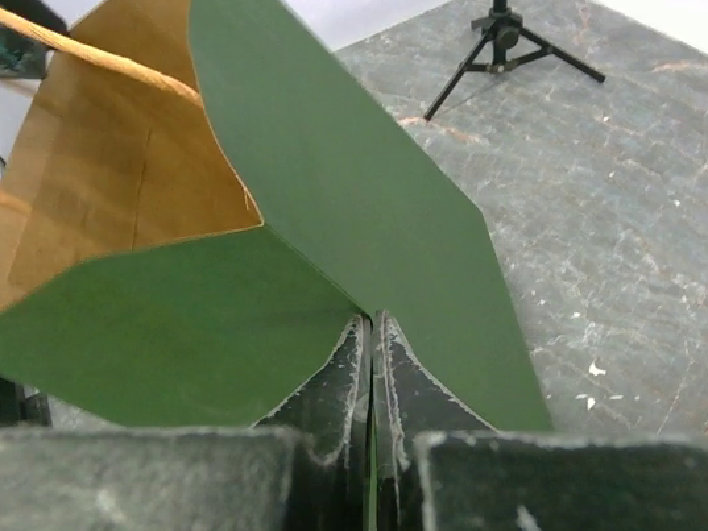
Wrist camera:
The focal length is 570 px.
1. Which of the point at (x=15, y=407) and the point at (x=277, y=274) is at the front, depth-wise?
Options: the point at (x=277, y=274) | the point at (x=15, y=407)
the point at (x=277, y=274)
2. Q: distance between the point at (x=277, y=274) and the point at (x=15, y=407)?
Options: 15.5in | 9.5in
15.5in
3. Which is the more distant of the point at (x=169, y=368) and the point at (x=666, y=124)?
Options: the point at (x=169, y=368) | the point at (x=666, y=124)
the point at (x=666, y=124)
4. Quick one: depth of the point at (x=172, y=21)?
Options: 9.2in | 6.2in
9.2in
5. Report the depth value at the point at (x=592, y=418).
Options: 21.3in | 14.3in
14.3in
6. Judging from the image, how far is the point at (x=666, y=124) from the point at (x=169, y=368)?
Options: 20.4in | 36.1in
20.4in
